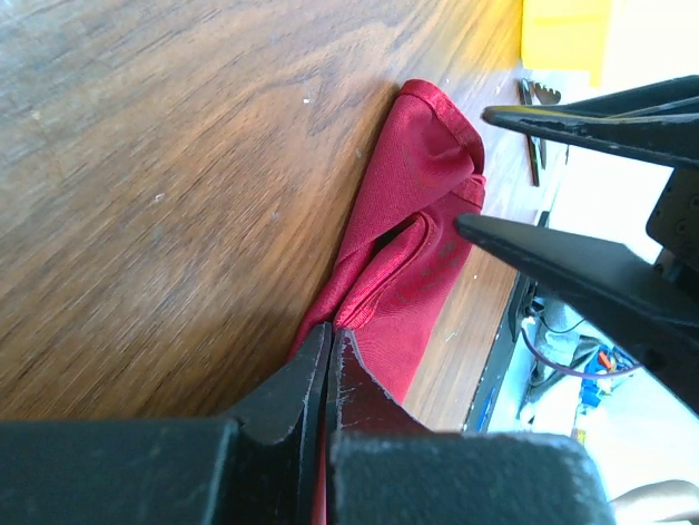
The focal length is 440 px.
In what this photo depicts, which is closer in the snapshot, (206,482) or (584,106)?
(206,482)

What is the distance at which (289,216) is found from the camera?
130 millimetres

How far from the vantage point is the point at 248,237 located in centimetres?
11.6

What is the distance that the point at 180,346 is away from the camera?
103mm

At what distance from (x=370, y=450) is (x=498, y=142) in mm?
338

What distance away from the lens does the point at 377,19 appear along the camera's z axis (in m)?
0.151

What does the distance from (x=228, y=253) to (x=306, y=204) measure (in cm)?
3.4

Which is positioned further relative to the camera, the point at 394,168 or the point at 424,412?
the point at 424,412

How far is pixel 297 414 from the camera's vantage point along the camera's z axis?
0.077 m

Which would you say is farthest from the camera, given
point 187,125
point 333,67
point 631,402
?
point 631,402

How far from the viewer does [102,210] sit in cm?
8.1

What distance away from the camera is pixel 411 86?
0.166 meters

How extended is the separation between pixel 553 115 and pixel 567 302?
0.062 m

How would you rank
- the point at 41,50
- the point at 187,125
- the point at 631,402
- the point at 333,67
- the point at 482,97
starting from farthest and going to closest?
1. the point at 631,402
2. the point at 482,97
3. the point at 333,67
4. the point at 187,125
5. the point at 41,50

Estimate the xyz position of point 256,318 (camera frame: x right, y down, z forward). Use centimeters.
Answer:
(-2.7, 1.6, 12.5)

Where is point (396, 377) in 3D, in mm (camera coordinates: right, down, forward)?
(21, 50, 190)

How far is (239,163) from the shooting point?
0.355ft

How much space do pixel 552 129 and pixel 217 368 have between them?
0.125 meters

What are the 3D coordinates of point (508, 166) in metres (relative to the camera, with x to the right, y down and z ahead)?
(0.139, -0.084, 0.378)

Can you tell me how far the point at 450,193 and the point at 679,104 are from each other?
87 millimetres

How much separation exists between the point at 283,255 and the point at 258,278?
0.037ft

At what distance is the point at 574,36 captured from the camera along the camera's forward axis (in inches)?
11.89

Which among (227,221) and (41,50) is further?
(227,221)
